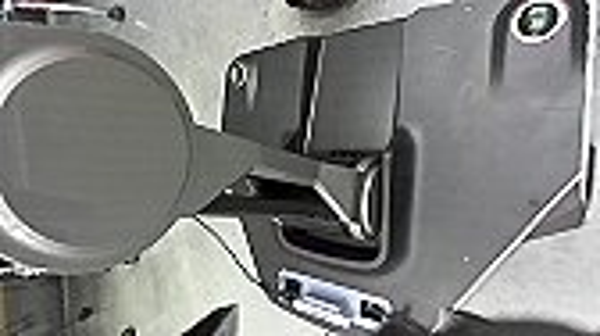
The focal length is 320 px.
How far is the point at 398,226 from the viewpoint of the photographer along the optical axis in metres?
0.484

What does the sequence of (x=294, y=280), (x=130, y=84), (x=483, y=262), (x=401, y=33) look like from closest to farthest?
(x=130, y=84)
(x=483, y=262)
(x=401, y=33)
(x=294, y=280)

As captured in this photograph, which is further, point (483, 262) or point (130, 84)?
point (483, 262)

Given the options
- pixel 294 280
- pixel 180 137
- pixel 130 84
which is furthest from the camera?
pixel 294 280

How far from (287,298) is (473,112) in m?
0.442

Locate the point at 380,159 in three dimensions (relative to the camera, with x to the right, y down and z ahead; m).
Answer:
(0.118, -0.013, 0.473)

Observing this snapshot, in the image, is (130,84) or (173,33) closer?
(130,84)

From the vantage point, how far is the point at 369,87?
579 millimetres

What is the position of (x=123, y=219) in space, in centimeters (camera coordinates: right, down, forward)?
(-11.6, 3.4, 21.3)

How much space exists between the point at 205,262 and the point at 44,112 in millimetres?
1304

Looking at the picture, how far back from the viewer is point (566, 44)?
0.389 meters

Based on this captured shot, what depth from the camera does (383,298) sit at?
19.51 inches

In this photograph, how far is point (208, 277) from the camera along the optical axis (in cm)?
137.1

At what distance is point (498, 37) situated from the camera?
1.420 ft

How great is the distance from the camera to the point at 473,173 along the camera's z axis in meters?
0.437

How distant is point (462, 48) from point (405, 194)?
22.4cm

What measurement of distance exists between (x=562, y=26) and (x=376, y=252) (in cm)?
38.6

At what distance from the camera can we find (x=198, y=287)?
4.653 feet

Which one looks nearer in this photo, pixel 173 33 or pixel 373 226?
pixel 373 226

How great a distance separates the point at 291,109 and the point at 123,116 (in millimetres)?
456

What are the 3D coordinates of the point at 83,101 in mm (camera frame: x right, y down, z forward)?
(-129, -40, 193)

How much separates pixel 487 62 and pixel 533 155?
0.138 m

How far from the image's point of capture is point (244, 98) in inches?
28.39
